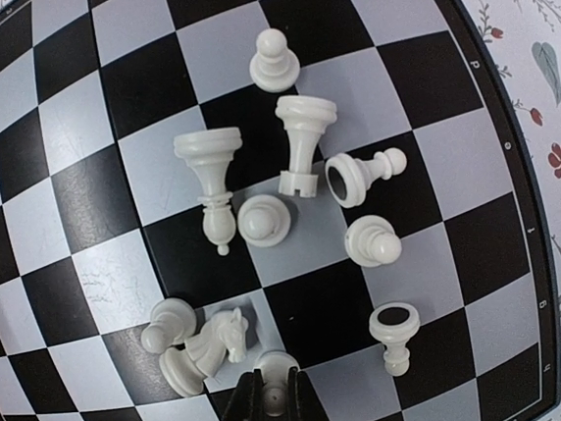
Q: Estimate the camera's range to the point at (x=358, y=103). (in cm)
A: approx. 10.3 cm
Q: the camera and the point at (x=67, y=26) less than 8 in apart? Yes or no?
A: yes
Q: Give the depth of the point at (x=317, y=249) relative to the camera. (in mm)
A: approx. 103 mm
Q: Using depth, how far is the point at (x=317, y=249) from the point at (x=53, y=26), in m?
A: approx. 0.144 m
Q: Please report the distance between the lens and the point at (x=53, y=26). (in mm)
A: approx. 107 mm
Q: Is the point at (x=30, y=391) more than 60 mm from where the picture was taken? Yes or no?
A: yes
